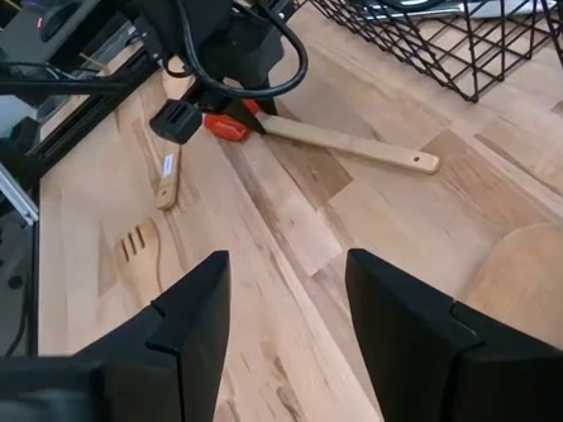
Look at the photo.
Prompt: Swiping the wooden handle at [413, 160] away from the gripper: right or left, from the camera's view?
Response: right

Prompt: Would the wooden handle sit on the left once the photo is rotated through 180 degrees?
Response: yes

